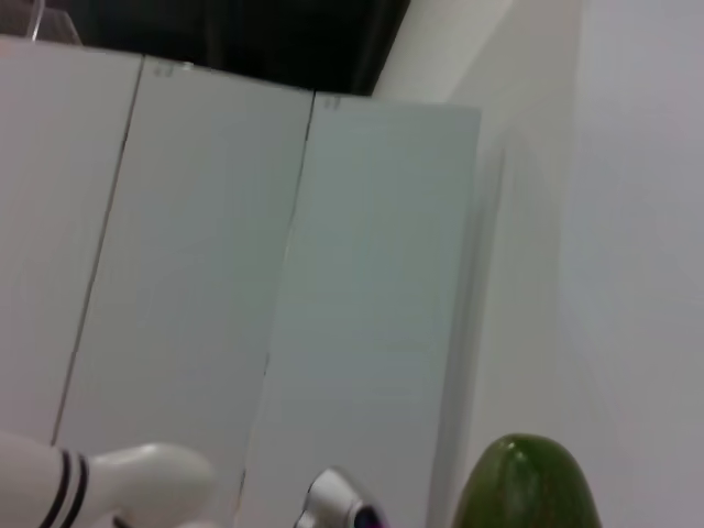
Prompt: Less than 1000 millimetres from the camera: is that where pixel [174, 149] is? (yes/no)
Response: No

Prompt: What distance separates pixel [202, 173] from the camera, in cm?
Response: About 148.0 centimetres

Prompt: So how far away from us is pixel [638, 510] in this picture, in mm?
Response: About 649 millimetres

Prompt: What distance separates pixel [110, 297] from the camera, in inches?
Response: About 56.4 inches

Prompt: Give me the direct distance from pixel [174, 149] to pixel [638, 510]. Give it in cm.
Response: About 118.4 centimetres

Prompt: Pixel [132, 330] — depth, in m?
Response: About 1.425 metres

